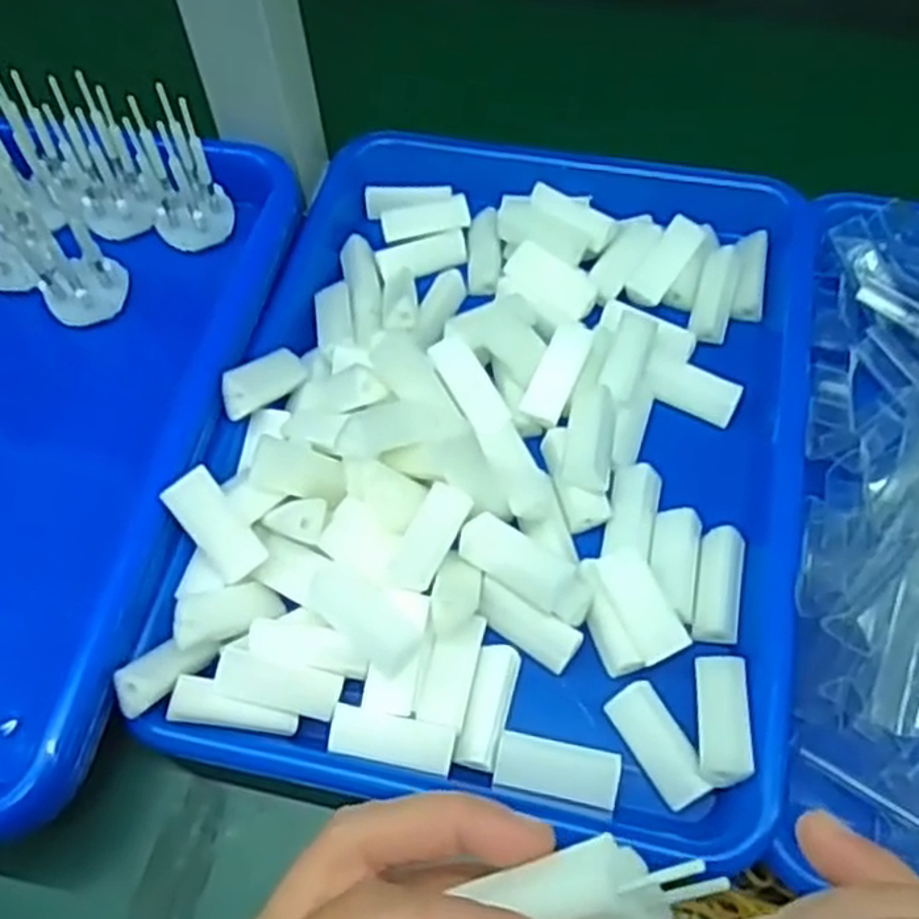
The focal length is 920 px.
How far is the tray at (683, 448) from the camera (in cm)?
40.1
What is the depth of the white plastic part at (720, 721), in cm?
33.8
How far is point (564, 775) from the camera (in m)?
0.339
